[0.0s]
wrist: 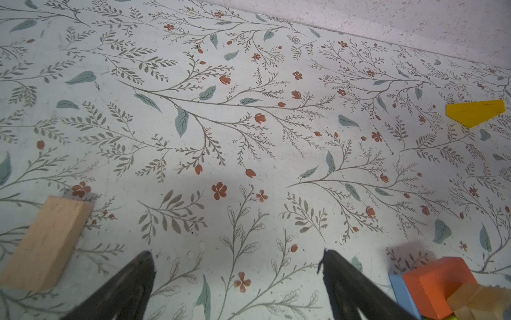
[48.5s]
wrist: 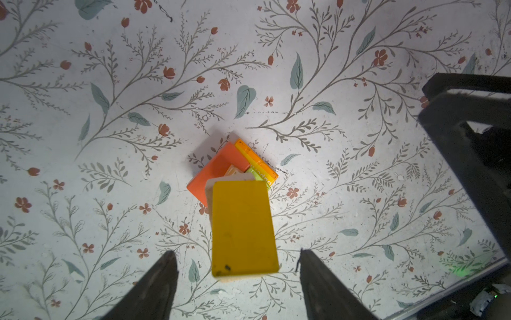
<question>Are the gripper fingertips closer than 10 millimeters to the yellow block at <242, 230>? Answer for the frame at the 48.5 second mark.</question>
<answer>nope</answer>
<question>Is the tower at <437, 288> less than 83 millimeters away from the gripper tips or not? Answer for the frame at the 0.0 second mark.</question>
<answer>nope</answer>
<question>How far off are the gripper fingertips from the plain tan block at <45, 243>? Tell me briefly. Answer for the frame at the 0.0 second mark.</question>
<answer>The distance from the fingertips to the plain tan block at <45, 243> is 151 millimeters.</answer>
